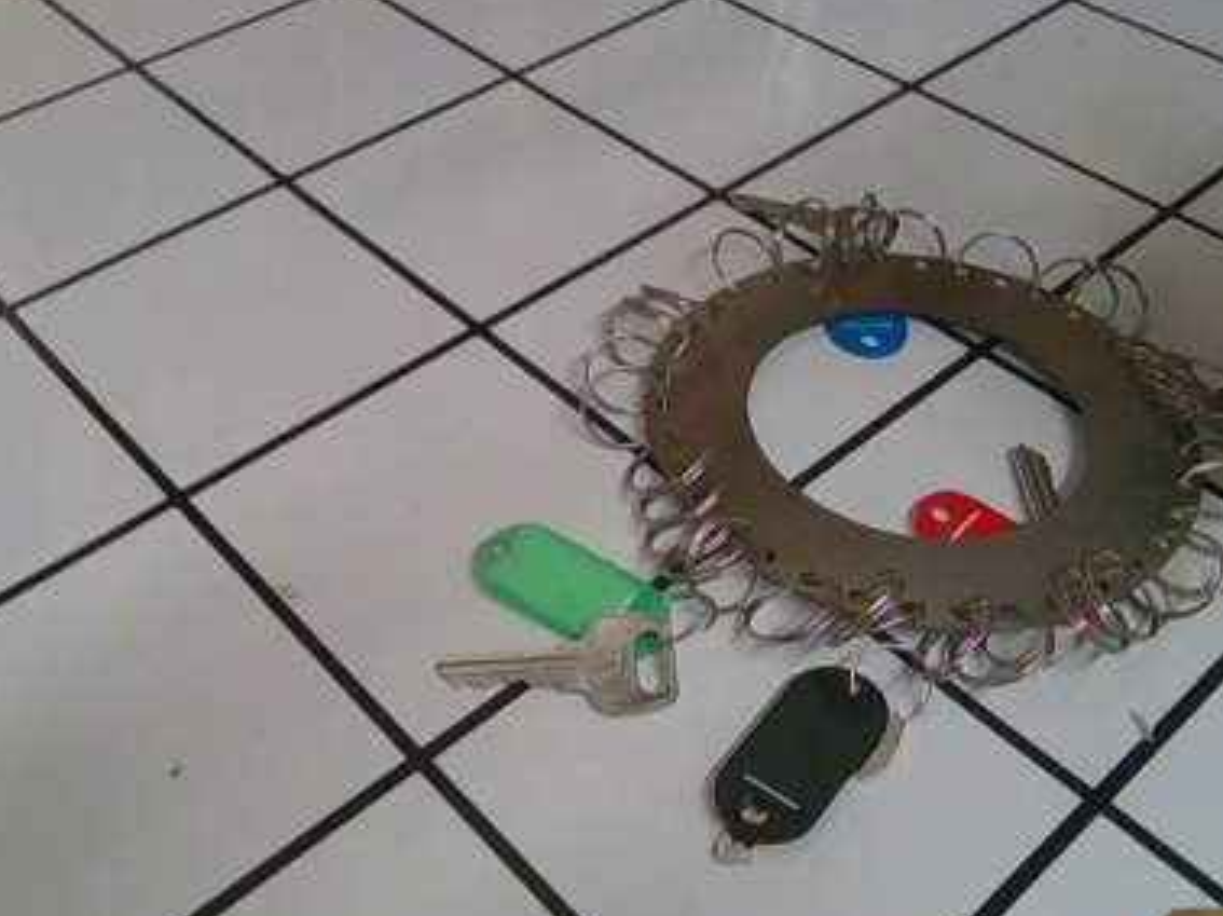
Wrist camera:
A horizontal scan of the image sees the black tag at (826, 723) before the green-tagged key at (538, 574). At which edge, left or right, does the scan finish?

left

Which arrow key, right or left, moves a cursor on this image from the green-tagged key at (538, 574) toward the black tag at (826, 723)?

right

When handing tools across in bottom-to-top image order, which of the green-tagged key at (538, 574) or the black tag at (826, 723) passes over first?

the black tag

